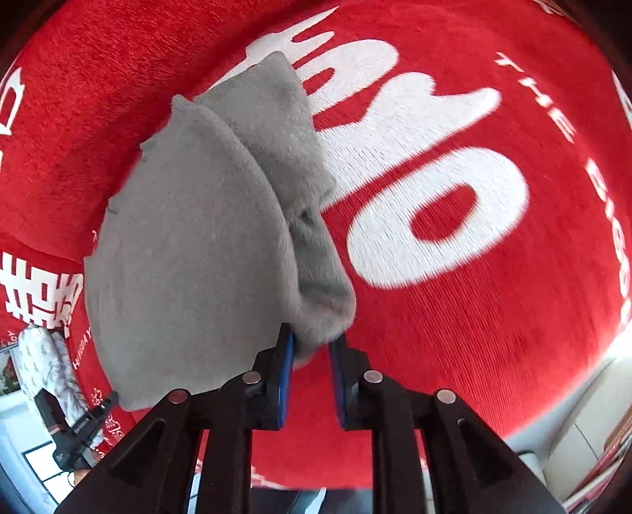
Operator: Of the grey garment at <198, 256> and the spot at pixel <481, 259>, which is a longer way from the camera?
Robot: The grey garment at <198, 256>
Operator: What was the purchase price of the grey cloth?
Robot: The purchase price of the grey cloth cannot be determined from the photograph.
Operator: nearer the camera? the red cloth at <474, 336> or the spot at pixel <229, 72>
Robot: The red cloth at <474, 336>
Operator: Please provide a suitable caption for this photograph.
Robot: A black gripper is positioned at a folded grey cloth lying on a red fabric surface with white lettering.
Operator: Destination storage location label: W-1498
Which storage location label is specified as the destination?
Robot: The specified destination storage location label is W-1498.
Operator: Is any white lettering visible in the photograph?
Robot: Yes, white lettering is visible in the photograph.
